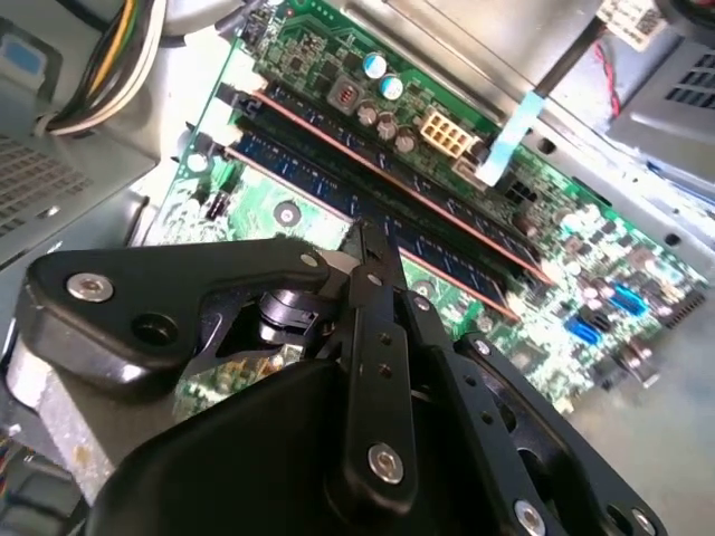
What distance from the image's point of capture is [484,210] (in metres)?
0.198

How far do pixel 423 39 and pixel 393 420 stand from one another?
0.157 m

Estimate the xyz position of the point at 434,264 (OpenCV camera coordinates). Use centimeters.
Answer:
(3.2, -0.1, 17.9)

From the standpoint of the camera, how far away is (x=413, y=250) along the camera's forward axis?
0.177m

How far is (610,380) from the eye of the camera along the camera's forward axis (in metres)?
0.237

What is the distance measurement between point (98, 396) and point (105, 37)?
15.6 cm

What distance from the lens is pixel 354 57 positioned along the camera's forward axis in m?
0.167

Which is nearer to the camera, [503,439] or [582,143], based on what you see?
[503,439]

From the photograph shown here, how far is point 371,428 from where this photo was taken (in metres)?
0.067

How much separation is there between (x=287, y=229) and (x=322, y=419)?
0.137m

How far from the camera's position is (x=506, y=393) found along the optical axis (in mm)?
105

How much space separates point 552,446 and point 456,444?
0.097 ft

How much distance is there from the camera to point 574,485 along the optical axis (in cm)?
8.3

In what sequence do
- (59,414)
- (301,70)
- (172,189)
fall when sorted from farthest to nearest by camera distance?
(172,189)
(301,70)
(59,414)

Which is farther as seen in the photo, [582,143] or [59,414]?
[582,143]

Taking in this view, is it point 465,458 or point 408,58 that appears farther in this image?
point 408,58

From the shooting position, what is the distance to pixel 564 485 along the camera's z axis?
0.086 m

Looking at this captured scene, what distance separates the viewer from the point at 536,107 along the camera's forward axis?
16.3 cm

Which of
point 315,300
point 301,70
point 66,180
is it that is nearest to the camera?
point 315,300

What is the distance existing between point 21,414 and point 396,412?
0.062 metres

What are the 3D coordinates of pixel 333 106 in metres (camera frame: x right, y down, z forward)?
(-0.009, -0.063, 0.173)

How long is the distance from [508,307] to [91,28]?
20.5 cm

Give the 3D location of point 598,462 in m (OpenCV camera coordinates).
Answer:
(0.049, 0.040, 0.089)
